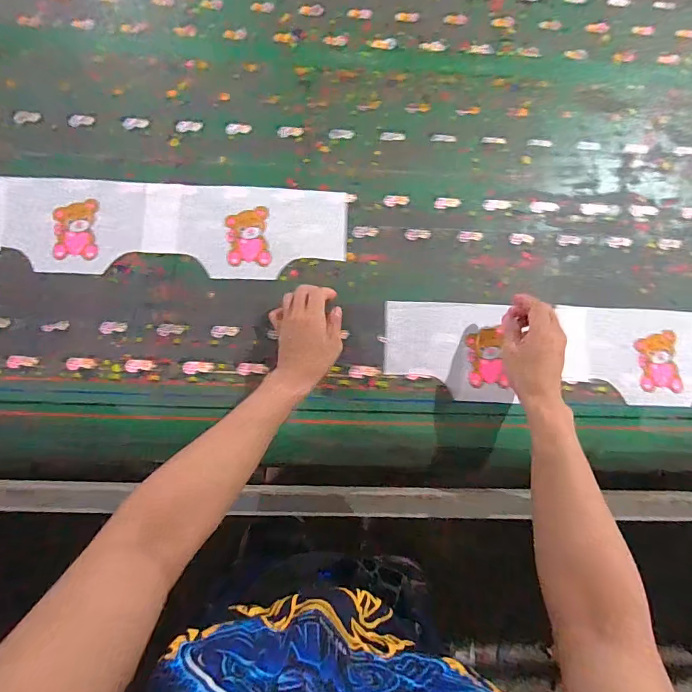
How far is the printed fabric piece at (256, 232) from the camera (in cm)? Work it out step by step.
Endpoints: (142, 231), (347, 236)
True span ≈ 29.6 cm
Span in the image = √((347 − 142)² + (236 − 231)²) = 205 px
Focal length ≈ 410 px
Depth = focal length × true span ÷ span in the image = 410 × 29.6 ÷ 205 = 59.2 cm
